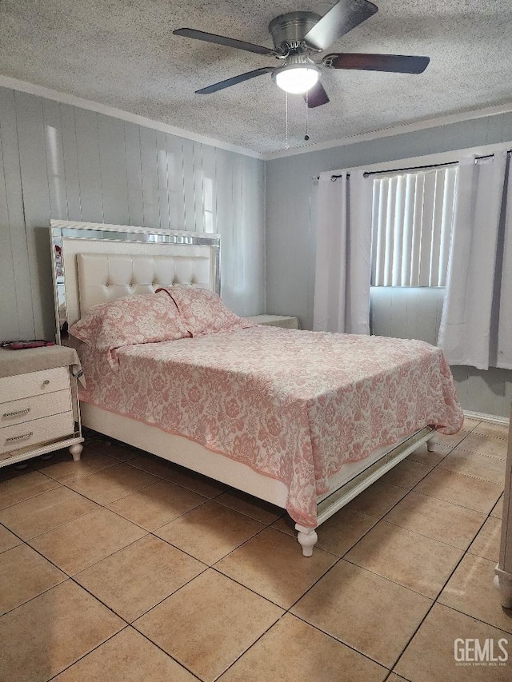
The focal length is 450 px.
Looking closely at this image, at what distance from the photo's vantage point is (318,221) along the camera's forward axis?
14.3 feet

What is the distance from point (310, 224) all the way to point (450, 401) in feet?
7.89

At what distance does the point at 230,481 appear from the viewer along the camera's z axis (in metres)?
2.22

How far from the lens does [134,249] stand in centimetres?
355

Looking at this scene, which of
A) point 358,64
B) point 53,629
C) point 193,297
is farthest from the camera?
point 193,297

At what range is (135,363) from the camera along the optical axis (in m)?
2.67

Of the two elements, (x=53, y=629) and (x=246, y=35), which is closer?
(x=53, y=629)

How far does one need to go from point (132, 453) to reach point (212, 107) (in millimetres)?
2625

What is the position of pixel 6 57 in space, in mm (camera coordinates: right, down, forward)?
(-1423, -1622, 2543)

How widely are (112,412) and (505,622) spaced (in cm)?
229

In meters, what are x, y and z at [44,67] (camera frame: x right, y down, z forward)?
(-1.27, -1.65, 2.68)

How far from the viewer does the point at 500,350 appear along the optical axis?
11.3 feet

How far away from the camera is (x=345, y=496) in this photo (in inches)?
83.7

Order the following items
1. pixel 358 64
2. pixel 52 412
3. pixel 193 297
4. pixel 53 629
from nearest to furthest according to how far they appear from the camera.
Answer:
pixel 53 629 → pixel 358 64 → pixel 52 412 → pixel 193 297

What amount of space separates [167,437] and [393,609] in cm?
143

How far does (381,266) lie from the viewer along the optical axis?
4102 millimetres

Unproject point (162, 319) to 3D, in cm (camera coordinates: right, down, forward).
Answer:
(-66, -15, 318)

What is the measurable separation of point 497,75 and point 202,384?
8.77 feet

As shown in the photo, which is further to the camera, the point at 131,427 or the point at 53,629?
the point at 131,427

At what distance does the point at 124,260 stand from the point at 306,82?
187 cm

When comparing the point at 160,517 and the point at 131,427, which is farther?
the point at 131,427

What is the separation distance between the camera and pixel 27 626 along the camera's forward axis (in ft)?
5.12

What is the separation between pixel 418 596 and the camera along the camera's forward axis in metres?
1.70
